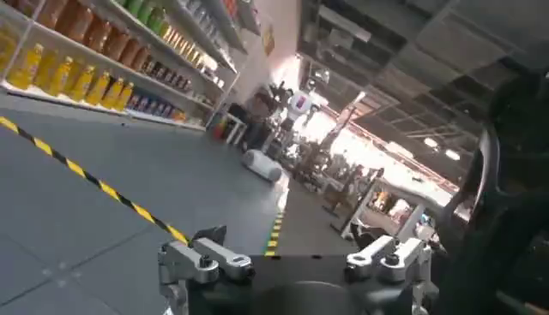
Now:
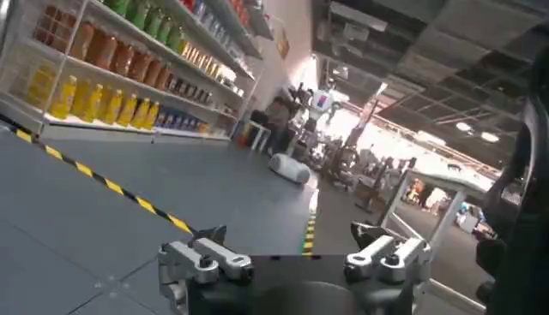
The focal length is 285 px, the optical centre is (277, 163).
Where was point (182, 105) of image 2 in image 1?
[158, 90]
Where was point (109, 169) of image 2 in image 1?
[71, 148]
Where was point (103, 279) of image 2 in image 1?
[52, 266]
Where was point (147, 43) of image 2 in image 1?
[127, 20]
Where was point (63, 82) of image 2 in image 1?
[26, 49]
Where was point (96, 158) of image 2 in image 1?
[58, 136]
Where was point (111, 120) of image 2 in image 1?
[79, 96]
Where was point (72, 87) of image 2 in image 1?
[37, 56]
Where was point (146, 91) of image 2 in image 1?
[120, 70]
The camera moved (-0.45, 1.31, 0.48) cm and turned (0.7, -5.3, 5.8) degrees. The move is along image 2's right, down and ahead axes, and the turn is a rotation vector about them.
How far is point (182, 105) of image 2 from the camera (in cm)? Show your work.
Match in image 1: (158, 90)
Lens distortion: small
Without the rotation = (158, 90) rotated by (-0.7, 5.3, -5.8) degrees = (182, 107)
Parallax in y = 107 - 105 = 2 px, too small to triangulate
Estimated depth ≈ 305.9 cm
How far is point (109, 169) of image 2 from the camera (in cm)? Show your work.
Match in image 1: (71, 148)
Lens distortion: small
Without the rotation = (71, 148) rotated by (-0.7, 5.3, -5.8) degrees = (108, 171)
Parallax in y = 171 - 169 = 2 px, too small to triangulate
Estimated depth ≈ 159.0 cm
